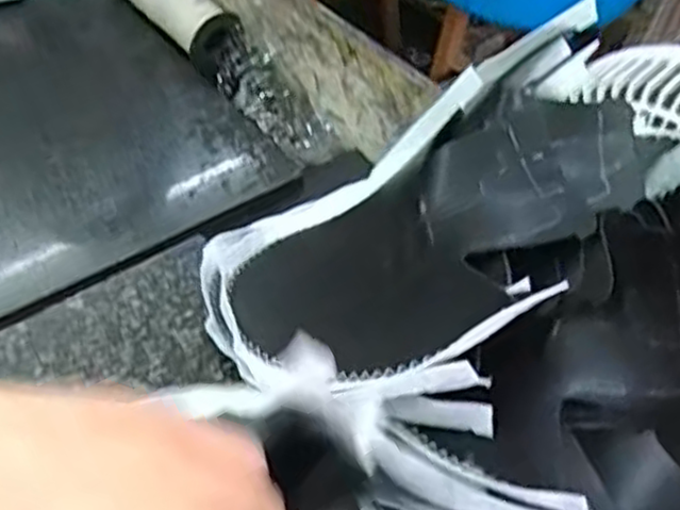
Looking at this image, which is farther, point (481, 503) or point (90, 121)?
point (90, 121)

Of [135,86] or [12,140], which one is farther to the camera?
[135,86]

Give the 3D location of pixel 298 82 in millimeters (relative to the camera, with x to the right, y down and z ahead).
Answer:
(-38, -153, 684)

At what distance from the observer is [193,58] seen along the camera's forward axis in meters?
0.70

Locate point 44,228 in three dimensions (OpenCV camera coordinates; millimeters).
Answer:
(-217, -20, 557)

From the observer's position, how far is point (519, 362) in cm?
42.4

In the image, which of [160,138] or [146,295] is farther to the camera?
[160,138]

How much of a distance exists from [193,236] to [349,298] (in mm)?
159

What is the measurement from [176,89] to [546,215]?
377 mm

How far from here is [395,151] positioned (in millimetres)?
561

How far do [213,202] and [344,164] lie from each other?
119 mm

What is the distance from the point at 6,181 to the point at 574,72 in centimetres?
41.3

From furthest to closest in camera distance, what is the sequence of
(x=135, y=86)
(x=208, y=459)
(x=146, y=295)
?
(x=135, y=86) > (x=146, y=295) > (x=208, y=459)

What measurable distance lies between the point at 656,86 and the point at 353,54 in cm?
22.6

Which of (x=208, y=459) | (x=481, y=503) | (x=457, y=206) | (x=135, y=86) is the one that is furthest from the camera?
(x=135, y=86)

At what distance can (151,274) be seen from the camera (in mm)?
531

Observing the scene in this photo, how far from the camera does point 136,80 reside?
67.5cm

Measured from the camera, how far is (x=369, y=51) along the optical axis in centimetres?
60.4

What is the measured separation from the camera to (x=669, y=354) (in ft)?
1.26

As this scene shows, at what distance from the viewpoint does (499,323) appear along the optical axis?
351 mm

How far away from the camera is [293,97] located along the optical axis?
673 millimetres

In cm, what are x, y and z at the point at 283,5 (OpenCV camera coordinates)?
(-4.9, -21.3, 65.6)

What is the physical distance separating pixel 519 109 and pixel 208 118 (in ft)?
0.94
